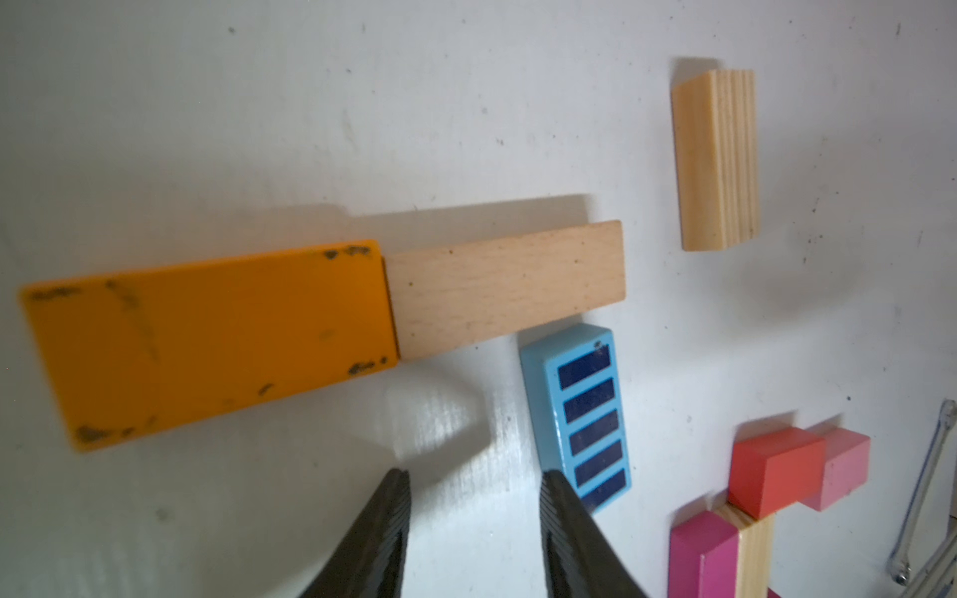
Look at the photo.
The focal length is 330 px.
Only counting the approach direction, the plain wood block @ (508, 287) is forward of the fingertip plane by 1.9cm.
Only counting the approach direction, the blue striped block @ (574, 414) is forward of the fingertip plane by 1.6cm.
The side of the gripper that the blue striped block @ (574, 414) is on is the right.
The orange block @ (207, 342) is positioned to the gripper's left.
